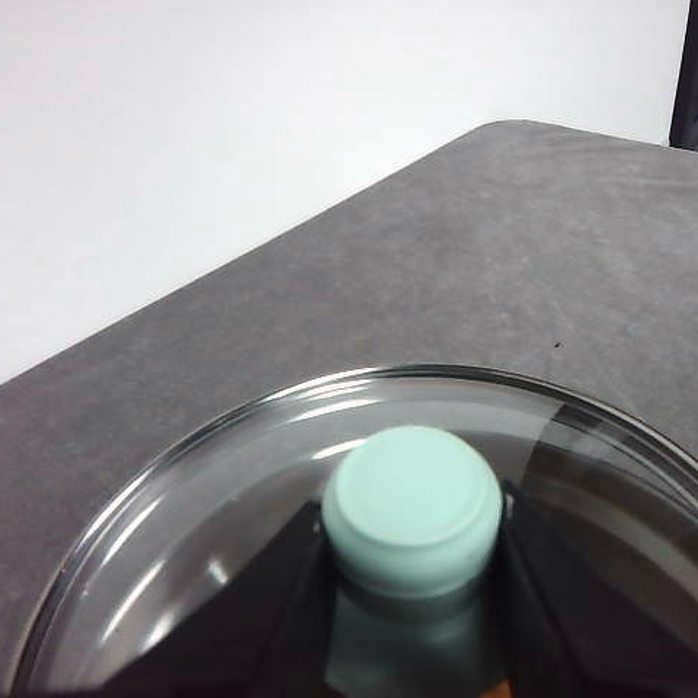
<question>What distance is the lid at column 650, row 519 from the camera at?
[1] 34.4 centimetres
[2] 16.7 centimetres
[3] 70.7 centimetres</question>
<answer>[2] 16.7 centimetres</answer>
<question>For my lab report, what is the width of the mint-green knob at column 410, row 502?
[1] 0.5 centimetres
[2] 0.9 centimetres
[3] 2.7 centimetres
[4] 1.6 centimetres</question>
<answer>[3] 2.7 centimetres</answer>
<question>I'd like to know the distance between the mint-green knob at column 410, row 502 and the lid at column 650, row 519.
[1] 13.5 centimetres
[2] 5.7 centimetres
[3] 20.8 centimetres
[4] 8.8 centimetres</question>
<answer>[4] 8.8 centimetres</answer>
